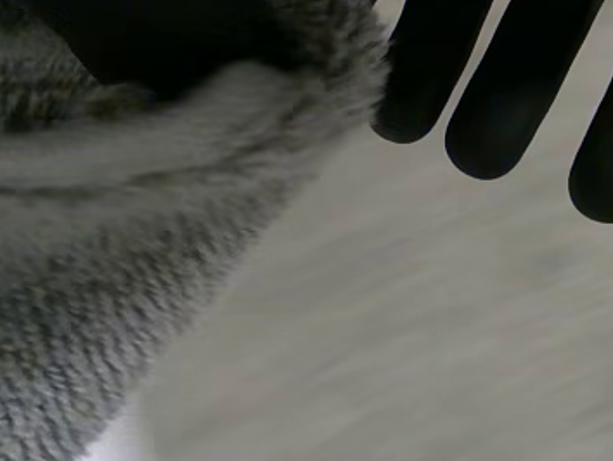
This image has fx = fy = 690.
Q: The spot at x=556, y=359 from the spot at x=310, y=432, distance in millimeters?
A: 210
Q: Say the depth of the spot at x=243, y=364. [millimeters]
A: 601
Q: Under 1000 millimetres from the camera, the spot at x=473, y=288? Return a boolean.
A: True
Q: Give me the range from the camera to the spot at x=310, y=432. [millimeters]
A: 579
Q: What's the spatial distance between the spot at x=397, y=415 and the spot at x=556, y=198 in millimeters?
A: 220
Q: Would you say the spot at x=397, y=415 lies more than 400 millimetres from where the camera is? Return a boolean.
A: True
